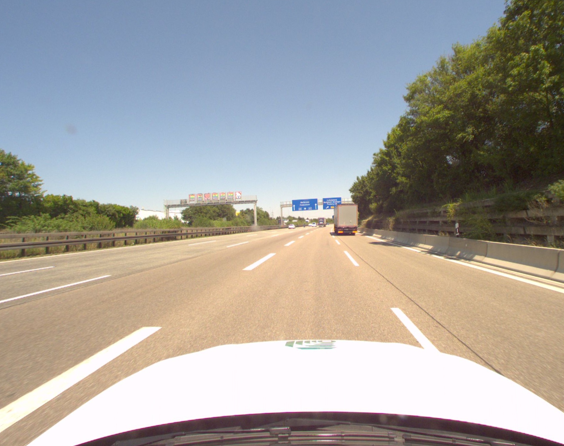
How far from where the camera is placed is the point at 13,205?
42.0 metres

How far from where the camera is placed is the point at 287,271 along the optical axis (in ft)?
33.8

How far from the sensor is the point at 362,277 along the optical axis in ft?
29.2

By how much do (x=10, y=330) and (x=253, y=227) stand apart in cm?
6048

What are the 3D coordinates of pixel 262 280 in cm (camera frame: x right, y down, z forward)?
(-50, 157, 866)

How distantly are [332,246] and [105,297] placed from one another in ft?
53.5

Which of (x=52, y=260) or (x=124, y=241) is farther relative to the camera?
(x=124, y=241)

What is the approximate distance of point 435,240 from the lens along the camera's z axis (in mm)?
16485

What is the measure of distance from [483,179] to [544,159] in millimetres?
6084

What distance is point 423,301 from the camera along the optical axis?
19.4ft

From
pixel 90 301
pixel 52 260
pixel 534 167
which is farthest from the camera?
pixel 52 260

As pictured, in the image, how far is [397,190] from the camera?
33.4 m

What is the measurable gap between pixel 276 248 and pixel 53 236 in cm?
1228

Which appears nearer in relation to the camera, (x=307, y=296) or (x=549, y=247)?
(x=307, y=296)

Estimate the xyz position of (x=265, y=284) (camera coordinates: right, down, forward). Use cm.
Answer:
(-40, 157, 810)

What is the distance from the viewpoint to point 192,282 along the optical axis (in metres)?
8.64

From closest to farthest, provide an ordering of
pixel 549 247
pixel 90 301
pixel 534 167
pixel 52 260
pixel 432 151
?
pixel 90 301
pixel 549 247
pixel 534 167
pixel 52 260
pixel 432 151

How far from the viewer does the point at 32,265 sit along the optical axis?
13.2 metres

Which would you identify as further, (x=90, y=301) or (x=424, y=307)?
(x=90, y=301)

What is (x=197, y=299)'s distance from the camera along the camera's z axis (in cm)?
673

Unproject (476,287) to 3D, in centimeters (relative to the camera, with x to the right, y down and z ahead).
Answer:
(463, 150, 703)

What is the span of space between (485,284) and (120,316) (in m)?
7.99

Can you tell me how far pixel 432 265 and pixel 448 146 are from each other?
34.1ft
